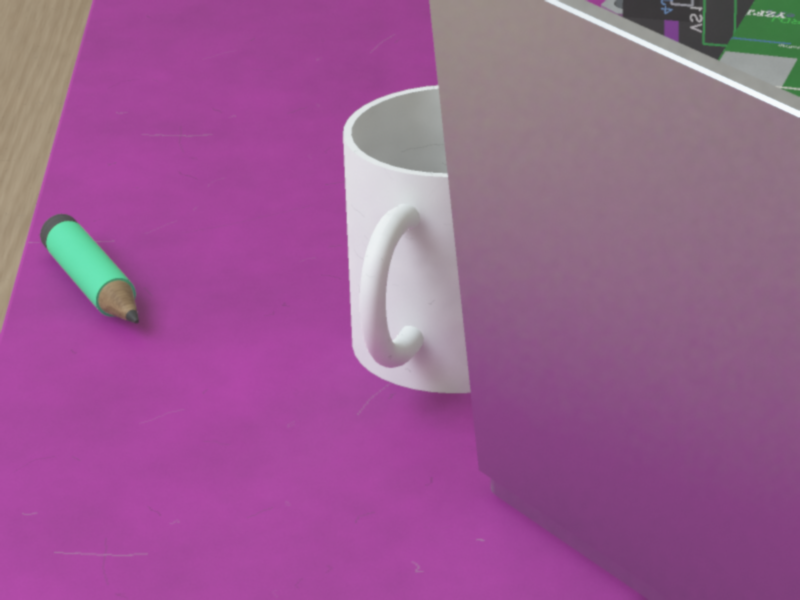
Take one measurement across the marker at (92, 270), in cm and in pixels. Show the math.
Actual size ≈ 1.7 cm
Edges: (77, 284), (108, 257)
Apparent size = sqrt((108 - 77)^2 + (284 - 257)^2) = 41 px
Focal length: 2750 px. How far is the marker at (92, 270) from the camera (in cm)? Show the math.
Distance from the camera = focal length * actual size / apparent size = 2750 * 1.7 / 41 = 114.0 cm
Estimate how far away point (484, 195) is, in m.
0.92
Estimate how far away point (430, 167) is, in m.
1.11
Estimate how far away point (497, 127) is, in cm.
89.9
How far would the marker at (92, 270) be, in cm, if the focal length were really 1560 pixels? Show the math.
Distance from the camera = focal length * actual size / apparent size = 1560 * 1.7 / 41 = 64.7 cm
